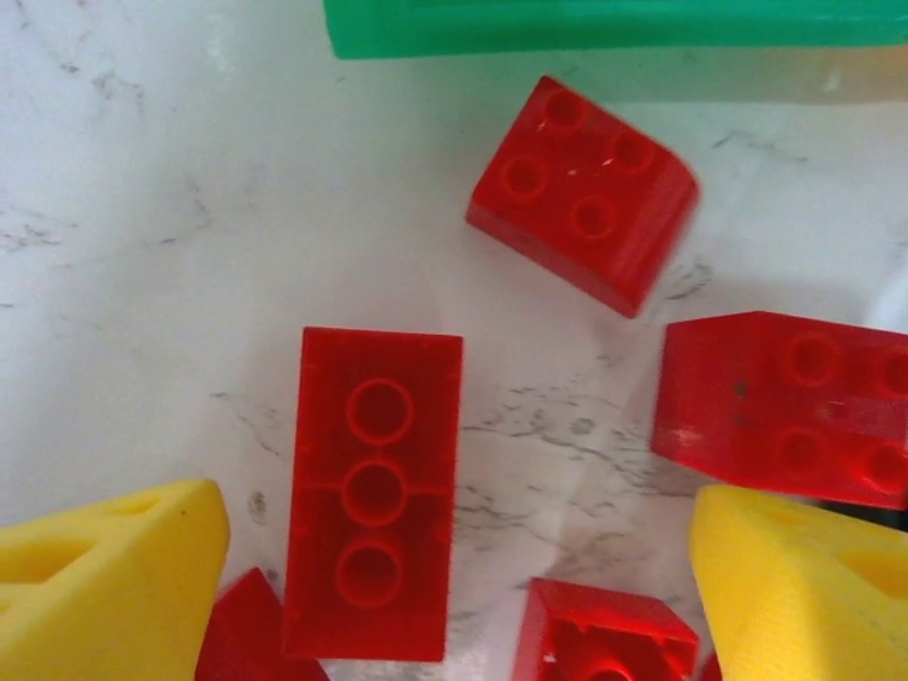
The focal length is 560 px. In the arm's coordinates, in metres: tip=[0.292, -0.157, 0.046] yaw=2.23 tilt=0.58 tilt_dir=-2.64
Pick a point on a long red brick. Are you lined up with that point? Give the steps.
Long red brick: at (372, 491)
Spot straight below the gripper: (454, 501)
Error right in the image ≈ -0.015 m
Error up in the image ≈ 0.002 m
Image right, in the arm's axes = (cos(yaw), sin(yaw)) = (cos(2.23), sin(2.23)) = (-0.612, 0.790)
Image up, in the arm's axes = (-sin(yaw), cos(yaw)) = (-0.790, -0.612)
Move = error right · image right + error up · image up = -0.015 · (-0.612, 0.790) + 0.002 · (-0.790, -0.612) = (0.008, -0.013) m
Goal = tip + move = (0.292, -0.157) + (0.008, -0.013) = (0.300, -0.170) m
Distance to move = √(0.008² + (-0.013)²) = 0.015 m
Lined up (within 0.02 m)? 0.015 < 0.02, so yes
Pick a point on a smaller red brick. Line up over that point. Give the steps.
Smaller red brick: at (603, 640)
Spot straight below the gripper: (454, 501)
Error right in the image ≈ 0.032 m
Error up in the image ≈ -0.029 m
Image right, in the arm's axes = (cos(yaw), sin(yaw)) = (cos(2.23), sin(2.23)) = (-0.612, 0.790)
Image up, in the arm's axes = (-sin(yaw), cos(yaw)) = (-0.790, -0.612)
Move = error right · image right + error up · image up = 0.032 · (-0.612, 0.790) + (-0.029) · (-0.790, -0.612) = (0.003, 0.043) m
Goal = tip + move = (0.292, -0.157) + (0.003, 0.043) = (0.295, -0.114) m
Distance to move = √(0.003² + 0.043²) = 0.043 m
Lined up before moving (within 0.02 m)? 0.043 ≥ 0.02, so no
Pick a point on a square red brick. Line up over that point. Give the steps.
Square red brick: at (585, 192)
Spot straight below the gripper: (454, 501)
Error right in the image ≈ 0.028 m
Error up in the image ≈ 0.061 m
Image right, in the arm's axes = (cos(yaw), sin(yaw)) = (cos(2.23), sin(2.23)) = (-0.612, 0.790)
Image up, in the arm's axes = (-sin(yaw), cos(yaw)) = (-0.790, -0.612)
Move = error right · image right + error up · image up = 0.028 · (-0.612, 0.790) + 0.061 · (-0.790, -0.612) = (-0.065, -0.015) m
Goal = tip + move = (0.292, -0.157) + (-0.065, -0.015) = (0.227, -0.172) m
Distance to move = √((-0.065)² + (-0.015)²) = 0.067 m
Lined up before moving (within 0.02 m)? 0.067 ≥ 0.02, so no
